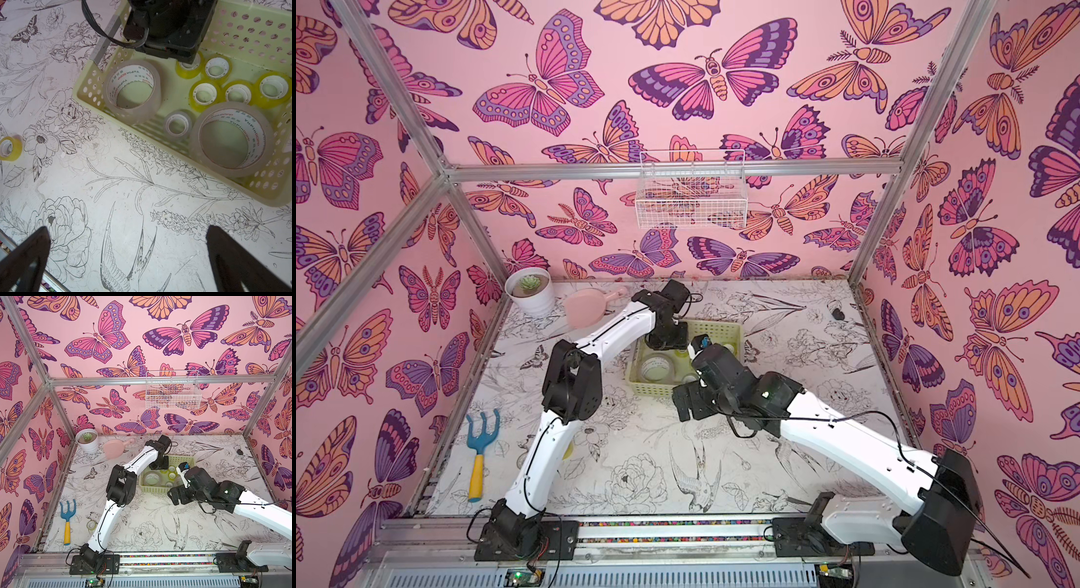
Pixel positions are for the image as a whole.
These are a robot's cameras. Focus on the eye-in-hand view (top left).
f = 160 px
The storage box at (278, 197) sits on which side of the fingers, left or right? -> right
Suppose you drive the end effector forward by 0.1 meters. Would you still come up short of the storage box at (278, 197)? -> no
